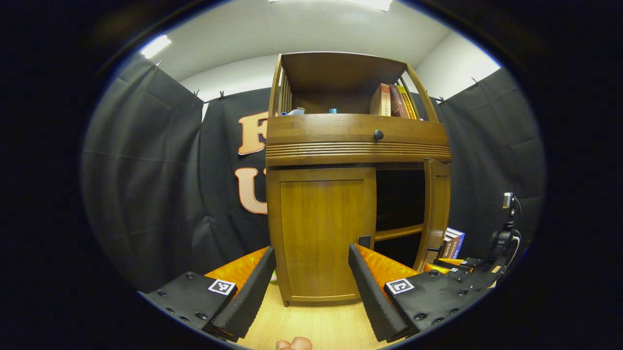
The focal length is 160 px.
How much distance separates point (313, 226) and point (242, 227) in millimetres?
769

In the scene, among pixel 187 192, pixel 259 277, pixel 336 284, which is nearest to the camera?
pixel 259 277

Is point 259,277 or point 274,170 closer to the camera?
point 259,277

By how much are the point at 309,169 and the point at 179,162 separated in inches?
33.40

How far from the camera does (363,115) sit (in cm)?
38.0

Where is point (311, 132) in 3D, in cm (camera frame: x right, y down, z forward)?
(0.1, -13.0, 38.0)

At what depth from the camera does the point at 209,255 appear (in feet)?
2.463

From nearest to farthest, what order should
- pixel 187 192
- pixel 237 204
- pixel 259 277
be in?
pixel 259 277 → pixel 187 192 → pixel 237 204

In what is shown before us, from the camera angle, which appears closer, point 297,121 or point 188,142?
point 297,121

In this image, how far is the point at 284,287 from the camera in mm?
374

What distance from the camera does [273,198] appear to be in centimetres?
37.9

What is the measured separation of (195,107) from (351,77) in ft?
3.645

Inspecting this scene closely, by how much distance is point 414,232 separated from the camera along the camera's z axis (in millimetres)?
375

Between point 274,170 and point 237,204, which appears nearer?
point 274,170

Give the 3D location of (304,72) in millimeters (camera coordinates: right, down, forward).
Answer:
(-34, -610, 622)

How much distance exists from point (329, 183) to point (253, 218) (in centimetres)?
74.9

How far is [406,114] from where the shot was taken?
51.1cm

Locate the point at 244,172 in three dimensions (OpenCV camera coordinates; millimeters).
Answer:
(-422, -35, 925)

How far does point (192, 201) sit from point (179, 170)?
9.10 inches

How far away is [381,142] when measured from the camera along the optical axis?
0.368 metres

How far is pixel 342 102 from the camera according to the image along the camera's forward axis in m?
0.804

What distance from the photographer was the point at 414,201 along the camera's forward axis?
0.558 metres

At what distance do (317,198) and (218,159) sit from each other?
0.878m
